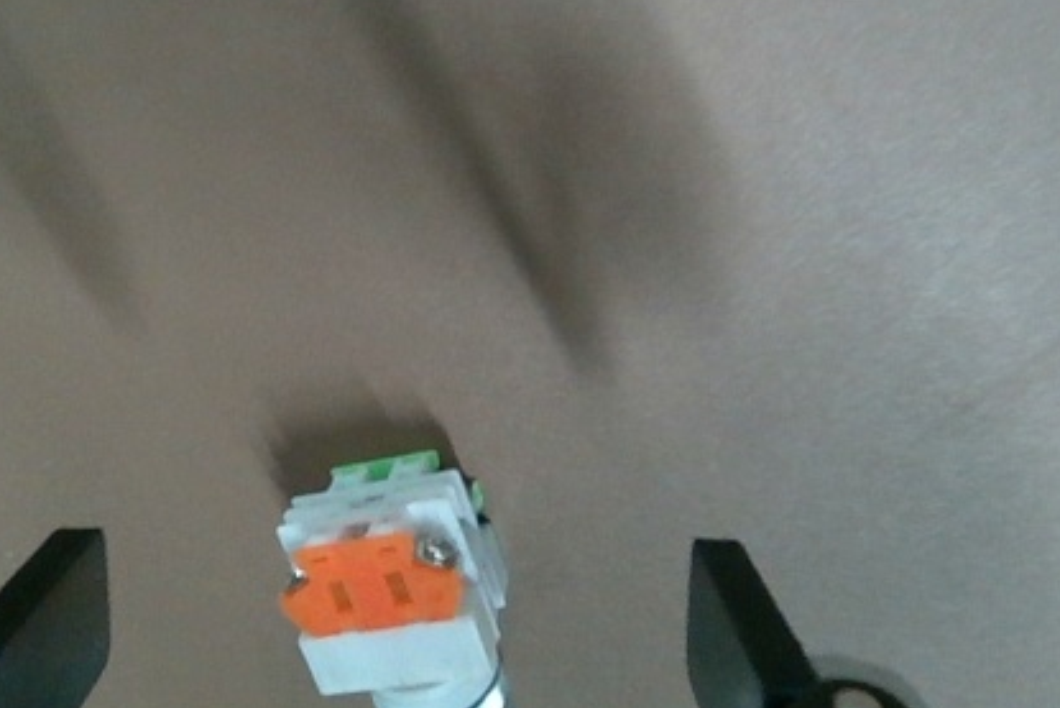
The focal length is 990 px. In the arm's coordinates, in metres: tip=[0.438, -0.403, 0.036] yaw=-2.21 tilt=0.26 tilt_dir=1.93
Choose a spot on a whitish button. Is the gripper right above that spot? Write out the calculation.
Whitish button: pixel (392, 609)
Spot straight below the gripper: (428, 507)
Offset right in the picture ≈ -0.005 m
Offset up in the picture ≈ -0.018 m
Picture right, in the arm's axes = (cos(yaw), sin(yaw)) = (cos(-2.21), sin(-2.21)) = (-0.597, -0.803)
Picture up, in the arm's axes = (-sin(yaw), cos(yaw)) = (0.803, -0.597)
Move = offset right × picture right + offset up × picture up = -0.005 × (-0.597, -0.803) + (-0.018) × (0.803, -0.597) = (-0.011, 0.015) m
Goal = tip + move = (0.438, -0.403) + (-0.011, 0.015) = (0.427, -0.388) m
Distance to move = √((-0.011)² + 0.015²) = 0.019 m
Lined up (within 0.02 m)? 0.019 < 0.02, so yes
